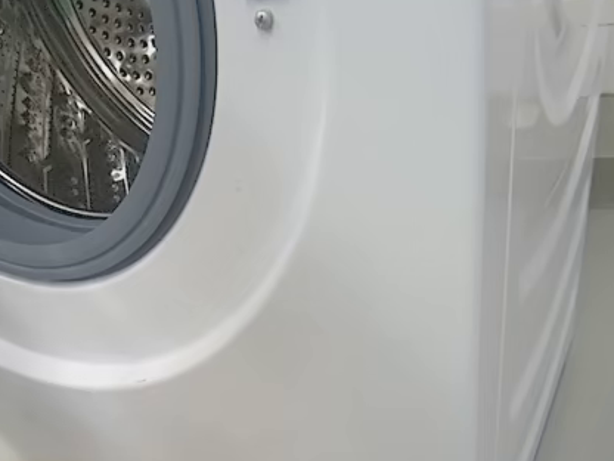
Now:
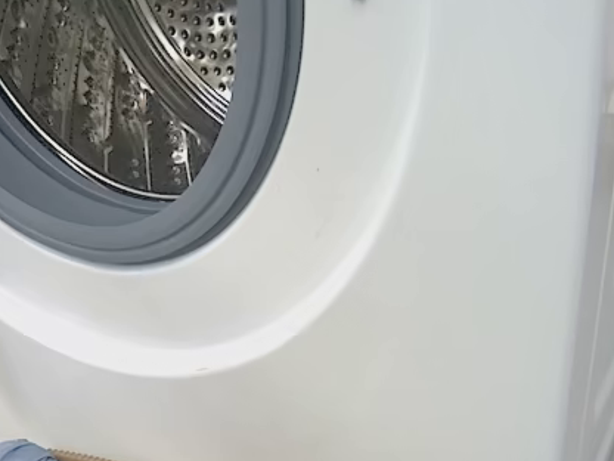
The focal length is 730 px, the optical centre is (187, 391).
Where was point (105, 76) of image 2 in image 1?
[42, 96]
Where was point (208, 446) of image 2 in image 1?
[151, 456]
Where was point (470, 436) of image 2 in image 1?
[392, 437]
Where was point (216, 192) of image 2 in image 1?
[146, 209]
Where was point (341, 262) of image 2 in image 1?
[265, 275]
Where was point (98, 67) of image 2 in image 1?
[35, 88]
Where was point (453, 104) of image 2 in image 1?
[356, 126]
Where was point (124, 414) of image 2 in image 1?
[68, 427]
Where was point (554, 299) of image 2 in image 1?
[458, 305]
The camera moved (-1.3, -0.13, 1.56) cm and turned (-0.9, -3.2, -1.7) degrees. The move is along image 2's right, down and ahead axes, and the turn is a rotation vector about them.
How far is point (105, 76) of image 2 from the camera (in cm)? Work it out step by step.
Match in image 1: (42, 96)
Lens distortion: small
Without the rotation = (42, 96) rotated by (0.9, 3.2, 1.7) degrees = (92, 82)
Parallax in x = 92 - 105 = -13 px
Pixels from centre = 92 - 187 = -95 px
Depth = (focal length * move right - pixels from centre * move ahead) / parallax = (730 * (-1.3) - (-95) * 1.56) / (-13) = (-949 - (-148.2)) / (-13) = -800.8 / (-13) = 61.6 cm
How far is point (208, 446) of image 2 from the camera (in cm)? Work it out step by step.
Match in image 1: (151, 456)
Lens distortion: small
Without the rotation = (151, 456) rotated by (0.9, 3.2, 1.7) degrees = (190, 444)
Parallax in x = 190 - 208 = -18 px
Pixels from centre = 190 - 187 = 3 px
Depth = (focal length * move right - pixels from centre * move ahead) / parallax = (730 * (-1.3) - 3 * 1.56) / (-18) = (-949 - 4.68) / (-18) = -953.68 / (-18) = 53.0 cm
